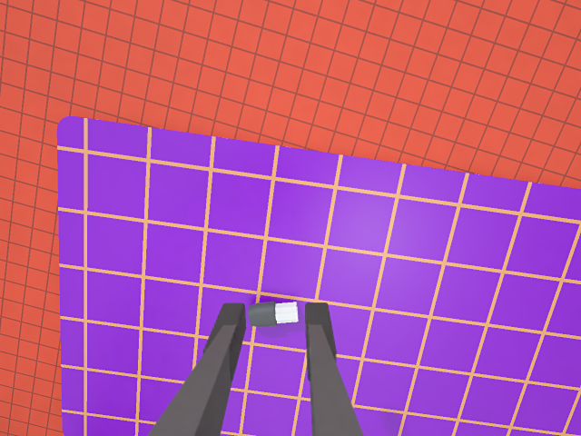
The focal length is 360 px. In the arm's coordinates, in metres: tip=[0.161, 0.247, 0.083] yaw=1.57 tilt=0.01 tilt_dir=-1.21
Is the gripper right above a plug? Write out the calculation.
Plug: pixel (272, 313)
Where the gripper would land: (284, 245)
Gap right in the image ≈ -0.009 m
Gap up in the image ≈ -0.044 m
Image right, in the arm's axes = (cos(yaw), sin(yaw)) = (cos(1.57), sin(1.57)) = (0.001, 1.000)
Image up, in the arm's axes = (-sin(yaw), cos(yaw)) = (-1.000, 0.001)
Move = gap right · image right + gap up · image up = -0.009 · (0.001, 1.000) + (-0.044) · (-1.000, 0.001) = (0.044, -0.009) m
Goal = tip + move = (0.161, 0.247) + (0.044, -0.009) = (0.205, 0.238) m
Length of the move = √(0.044² + (-0.009)²) = 0.045 m
Lined up (within 0.02 m)? 0.045 ≥ 0.02, so no
